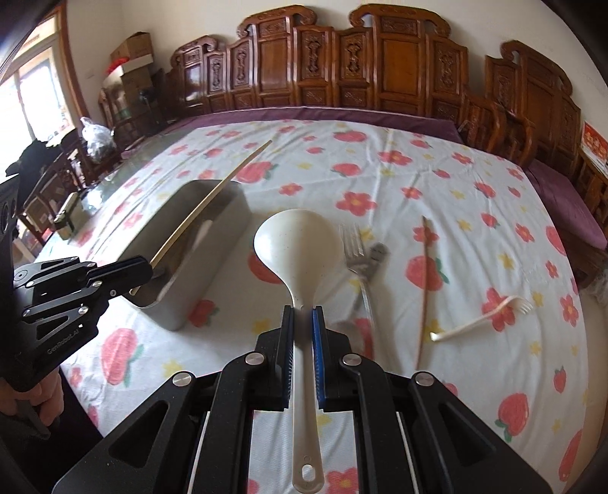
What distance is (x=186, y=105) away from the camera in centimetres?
135.8

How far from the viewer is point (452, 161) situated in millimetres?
395

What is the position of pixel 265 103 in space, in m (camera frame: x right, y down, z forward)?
(-0.220, -0.911, 1.173)

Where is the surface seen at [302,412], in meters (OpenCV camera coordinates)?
(0.000, 0.067, 0.084)

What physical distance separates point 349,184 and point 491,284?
25.6 centimetres

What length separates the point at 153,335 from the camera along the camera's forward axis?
220 mm

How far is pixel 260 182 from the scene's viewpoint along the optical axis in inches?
15.21

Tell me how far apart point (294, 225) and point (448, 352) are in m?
0.19

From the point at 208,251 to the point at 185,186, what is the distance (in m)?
0.15

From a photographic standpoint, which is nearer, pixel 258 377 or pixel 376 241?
pixel 258 377

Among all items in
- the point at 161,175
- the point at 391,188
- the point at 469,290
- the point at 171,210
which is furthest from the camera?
the point at 161,175

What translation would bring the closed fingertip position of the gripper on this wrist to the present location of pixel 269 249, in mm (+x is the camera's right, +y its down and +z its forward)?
(-20, -41, 0)

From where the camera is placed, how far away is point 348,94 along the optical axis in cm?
97.6

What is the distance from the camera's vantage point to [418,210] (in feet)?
0.99

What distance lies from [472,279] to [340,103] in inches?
45.47

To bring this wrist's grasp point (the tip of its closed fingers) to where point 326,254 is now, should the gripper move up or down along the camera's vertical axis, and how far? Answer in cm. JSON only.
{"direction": "up", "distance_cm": 3.8}

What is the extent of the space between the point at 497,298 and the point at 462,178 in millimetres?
259

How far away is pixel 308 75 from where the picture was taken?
3.225ft

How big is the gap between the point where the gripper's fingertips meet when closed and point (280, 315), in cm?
10.2

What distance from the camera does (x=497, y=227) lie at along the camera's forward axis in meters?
0.27

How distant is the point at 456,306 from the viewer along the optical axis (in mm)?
206

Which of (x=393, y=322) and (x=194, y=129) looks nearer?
(x=393, y=322)

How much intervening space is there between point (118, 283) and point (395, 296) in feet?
0.81

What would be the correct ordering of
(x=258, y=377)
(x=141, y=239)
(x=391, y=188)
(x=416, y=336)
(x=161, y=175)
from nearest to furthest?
(x=258, y=377) < (x=416, y=336) < (x=141, y=239) < (x=391, y=188) < (x=161, y=175)

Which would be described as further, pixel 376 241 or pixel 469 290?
pixel 376 241

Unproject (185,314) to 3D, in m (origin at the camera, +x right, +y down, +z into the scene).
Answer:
(-0.127, 0.062, 0.225)

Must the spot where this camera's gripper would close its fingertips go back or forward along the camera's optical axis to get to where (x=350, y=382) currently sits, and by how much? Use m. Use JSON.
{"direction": "back", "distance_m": 0.059}
